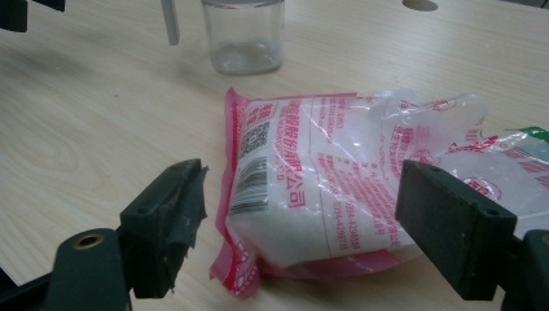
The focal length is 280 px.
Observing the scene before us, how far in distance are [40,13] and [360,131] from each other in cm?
47.5

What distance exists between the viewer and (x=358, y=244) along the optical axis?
0.120 meters

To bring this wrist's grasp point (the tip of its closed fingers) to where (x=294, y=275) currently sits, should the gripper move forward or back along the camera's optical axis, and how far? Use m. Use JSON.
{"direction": "forward", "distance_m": 0.024}

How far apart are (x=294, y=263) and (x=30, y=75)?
335mm

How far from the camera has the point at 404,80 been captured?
27.7cm

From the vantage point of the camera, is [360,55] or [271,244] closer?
[271,244]

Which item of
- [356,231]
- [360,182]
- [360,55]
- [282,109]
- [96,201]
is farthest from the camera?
[360,55]

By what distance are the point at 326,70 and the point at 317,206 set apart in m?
0.203

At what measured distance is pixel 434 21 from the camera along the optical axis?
368 mm

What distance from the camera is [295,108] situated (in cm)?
16.2

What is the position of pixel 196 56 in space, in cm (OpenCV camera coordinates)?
(-8.6, -11.0, 31.1)

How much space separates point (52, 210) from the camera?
0.604 feet

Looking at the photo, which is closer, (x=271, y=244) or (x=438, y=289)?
(x=271, y=244)

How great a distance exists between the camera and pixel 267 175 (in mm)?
135

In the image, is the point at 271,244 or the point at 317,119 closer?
the point at 271,244

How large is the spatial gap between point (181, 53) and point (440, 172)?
0.301 m

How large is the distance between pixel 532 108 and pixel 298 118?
0.237m

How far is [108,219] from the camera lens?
17.9 cm

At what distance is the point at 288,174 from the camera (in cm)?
13.2

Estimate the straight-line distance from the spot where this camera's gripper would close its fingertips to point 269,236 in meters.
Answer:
0.035

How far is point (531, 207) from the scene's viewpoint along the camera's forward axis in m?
0.116

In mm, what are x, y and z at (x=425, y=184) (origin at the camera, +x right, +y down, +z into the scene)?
(45, 9, 83)

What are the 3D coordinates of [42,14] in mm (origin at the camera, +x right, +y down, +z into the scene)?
(-320, -194, 387)

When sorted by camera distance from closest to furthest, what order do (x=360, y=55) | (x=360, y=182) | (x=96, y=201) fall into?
(x=360, y=182), (x=96, y=201), (x=360, y=55)

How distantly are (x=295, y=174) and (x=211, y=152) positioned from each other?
102 millimetres

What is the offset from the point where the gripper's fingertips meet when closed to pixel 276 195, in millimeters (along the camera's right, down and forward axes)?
(-8, 11, 16)

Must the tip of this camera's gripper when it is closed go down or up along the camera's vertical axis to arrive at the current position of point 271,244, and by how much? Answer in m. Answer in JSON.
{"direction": "down", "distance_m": 0.034}
